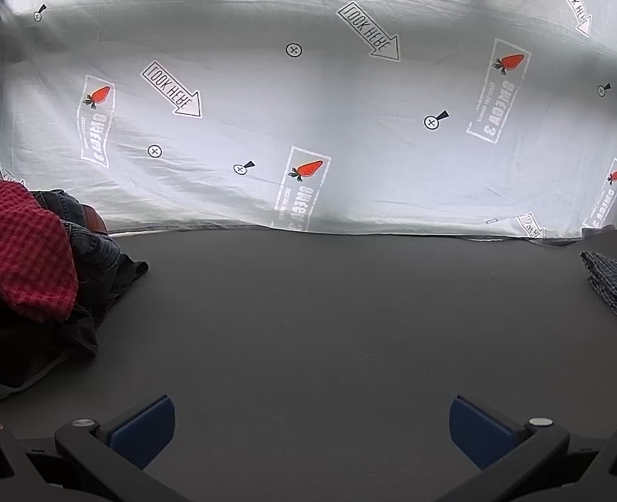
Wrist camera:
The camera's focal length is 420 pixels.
**Question:** checking depth order, the dark table near (341, 339) or the spot at pixel (208, 70) nearer the camera?
**Answer:** dark table near (341, 339)

**Question:** i need the depth for the printed white sheet near (312, 87)
Report lengths in centimeters.
**Answer:** 78

**Question:** distance the red checked garment near (4, 243) and the printed white sheet near (312, 87)
Report lengths in centimeters.
**Answer:** 60

**Question:** how far behind the red checked garment near (4, 243), depth-wise, is the spot at pixel (213, 21), in centimeters?
**Answer:** 23

**Question:** how far away is the spot at pixel (376, 82) from the camera in this shot
Report lengths in centimeters.
**Answer:** 77

